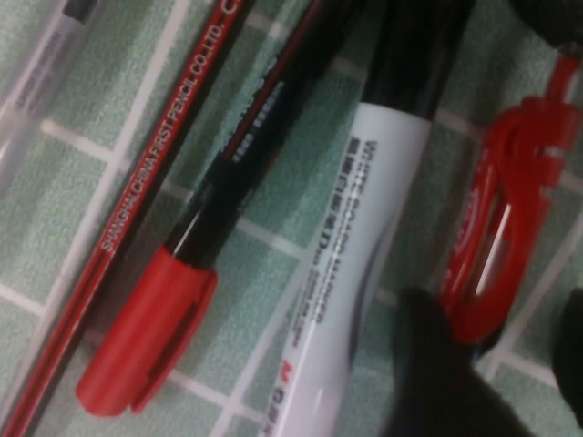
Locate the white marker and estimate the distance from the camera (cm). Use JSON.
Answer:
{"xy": [351, 264], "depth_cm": 10.1}

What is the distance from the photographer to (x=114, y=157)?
0.401 ft

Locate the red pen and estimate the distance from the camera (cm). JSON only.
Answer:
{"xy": [496, 231], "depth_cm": 10.8}

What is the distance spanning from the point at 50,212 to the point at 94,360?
0.035 m

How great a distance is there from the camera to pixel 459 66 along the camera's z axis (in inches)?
4.47

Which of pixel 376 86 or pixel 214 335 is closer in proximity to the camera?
pixel 376 86

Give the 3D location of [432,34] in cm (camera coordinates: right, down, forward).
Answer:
(2.6, -3.3, 9.6)

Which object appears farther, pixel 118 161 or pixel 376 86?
pixel 118 161

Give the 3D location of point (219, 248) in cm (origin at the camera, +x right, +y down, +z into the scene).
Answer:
(-1.3, 0.5, 11.5)

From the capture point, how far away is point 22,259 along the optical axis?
0.419 ft

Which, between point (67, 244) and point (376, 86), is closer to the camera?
point (376, 86)

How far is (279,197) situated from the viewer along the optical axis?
0.395 ft

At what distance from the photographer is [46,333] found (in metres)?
0.130

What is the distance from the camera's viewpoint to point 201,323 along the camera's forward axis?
0.126 metres

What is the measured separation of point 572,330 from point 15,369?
125 millimetres

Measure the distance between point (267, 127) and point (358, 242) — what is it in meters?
0.029

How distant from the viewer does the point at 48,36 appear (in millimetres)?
115

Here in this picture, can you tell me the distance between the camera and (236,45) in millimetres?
116
